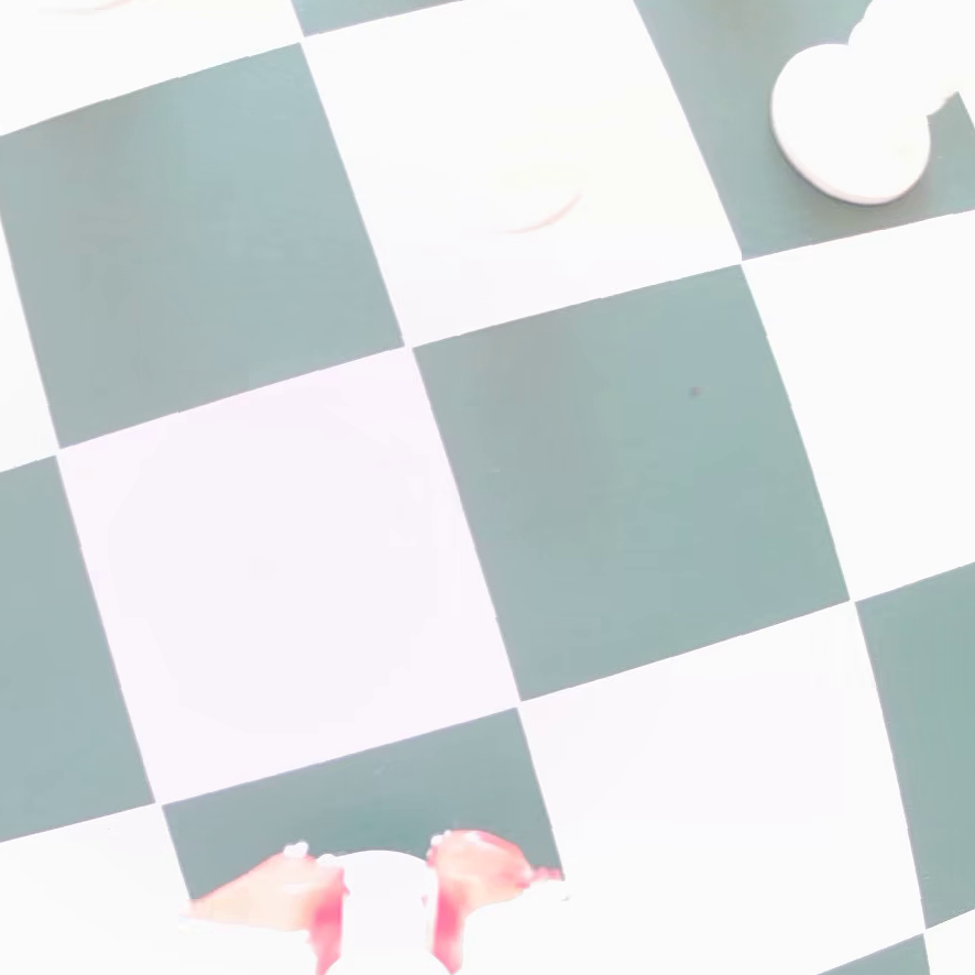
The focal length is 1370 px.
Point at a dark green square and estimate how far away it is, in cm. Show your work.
Location: (656, 546)
Edge pixels: (580, 305), (687, 650)
Span in the image = sqrt((687 - 580)^2 + (650 - 305)^2) = 361 px
Physical span: about 3.7 cm
Distance = focal length * physical span / span in the image = 1370 * 3.7 / 361 = 14.0 cm
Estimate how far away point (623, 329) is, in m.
0.134
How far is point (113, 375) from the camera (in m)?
0.137
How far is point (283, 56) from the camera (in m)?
0.138
